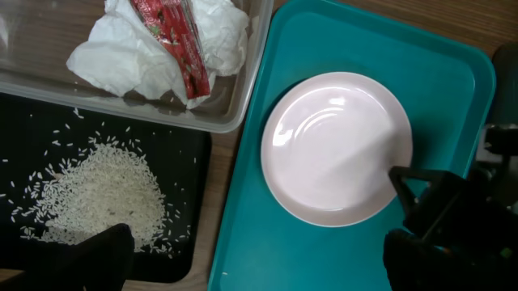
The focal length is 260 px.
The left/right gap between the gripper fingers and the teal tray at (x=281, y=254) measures 2.8 centimetres right.
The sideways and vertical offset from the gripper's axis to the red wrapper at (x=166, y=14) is 9.1 centimetres left and 7.6 centimetres up.
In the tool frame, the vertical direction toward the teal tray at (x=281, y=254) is down.
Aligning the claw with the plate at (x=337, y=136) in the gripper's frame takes 9.7 centimetres right and 6.1 centimetres down.
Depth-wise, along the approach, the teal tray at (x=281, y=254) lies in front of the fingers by 17.6 centimetres.
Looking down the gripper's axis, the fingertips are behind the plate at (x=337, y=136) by 23.2 centimetres.
